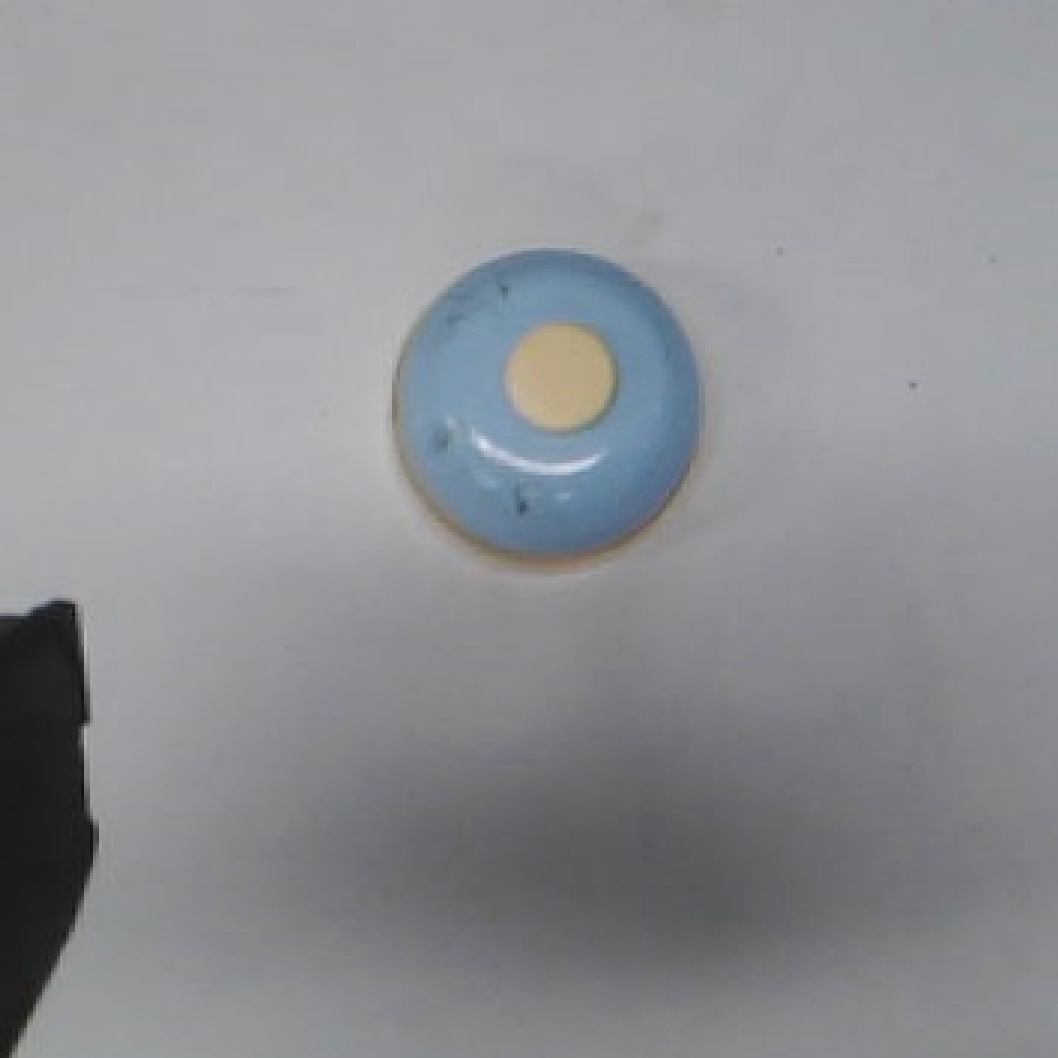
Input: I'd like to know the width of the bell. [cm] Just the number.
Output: 5.9
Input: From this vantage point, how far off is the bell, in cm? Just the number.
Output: 26.6
